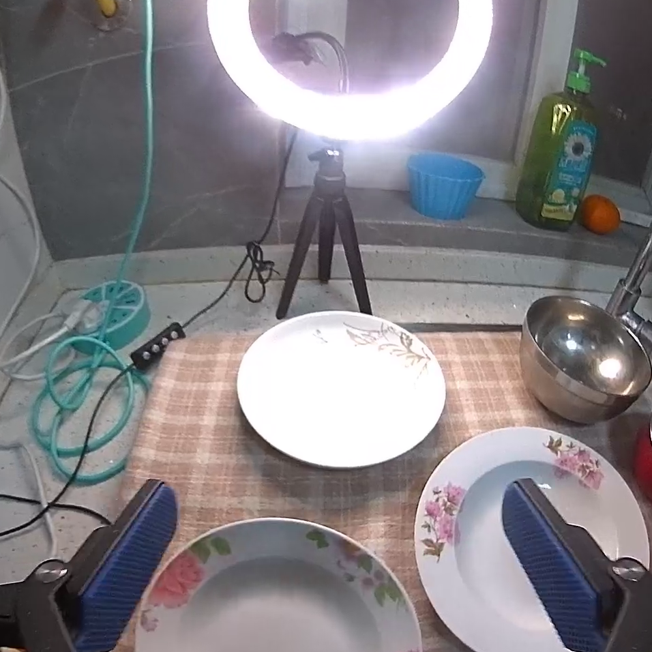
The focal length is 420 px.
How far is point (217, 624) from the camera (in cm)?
23.4
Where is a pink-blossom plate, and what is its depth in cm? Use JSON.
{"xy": [492, 566], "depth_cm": 27.2}
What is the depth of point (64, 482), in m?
0.33
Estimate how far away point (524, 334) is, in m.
0.37
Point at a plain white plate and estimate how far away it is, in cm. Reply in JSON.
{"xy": [342, 389], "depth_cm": 39.5}
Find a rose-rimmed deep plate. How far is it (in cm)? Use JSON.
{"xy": [278, 648], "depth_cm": 23.0}
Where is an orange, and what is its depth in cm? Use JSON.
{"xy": [601, 215], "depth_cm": 55.1}
